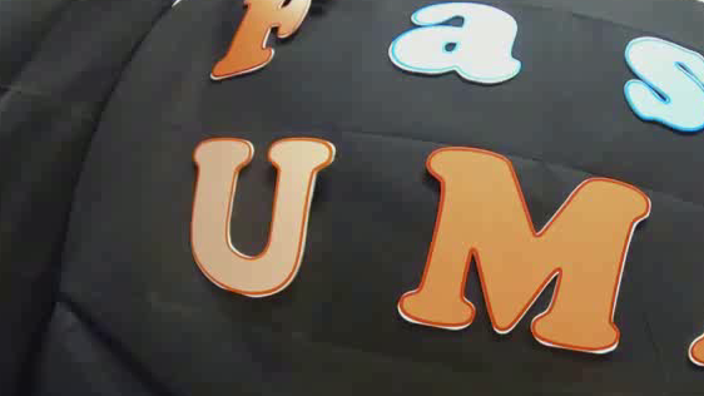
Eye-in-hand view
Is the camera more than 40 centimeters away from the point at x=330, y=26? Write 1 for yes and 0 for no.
1
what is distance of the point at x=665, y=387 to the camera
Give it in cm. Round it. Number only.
49
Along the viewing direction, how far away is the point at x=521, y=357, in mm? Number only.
605
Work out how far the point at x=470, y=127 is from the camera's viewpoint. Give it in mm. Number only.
671
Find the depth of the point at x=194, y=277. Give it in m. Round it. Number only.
0.81
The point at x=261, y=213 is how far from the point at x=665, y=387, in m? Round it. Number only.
0.87
